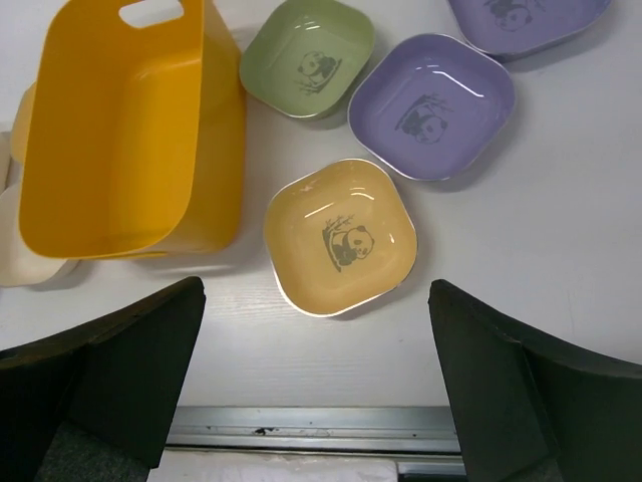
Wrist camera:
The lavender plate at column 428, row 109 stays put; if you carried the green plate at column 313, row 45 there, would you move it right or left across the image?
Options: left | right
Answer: right
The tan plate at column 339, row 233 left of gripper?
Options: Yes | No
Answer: No
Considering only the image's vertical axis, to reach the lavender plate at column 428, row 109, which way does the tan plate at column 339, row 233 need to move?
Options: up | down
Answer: up
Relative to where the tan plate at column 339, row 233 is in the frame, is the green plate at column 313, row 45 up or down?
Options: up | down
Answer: up
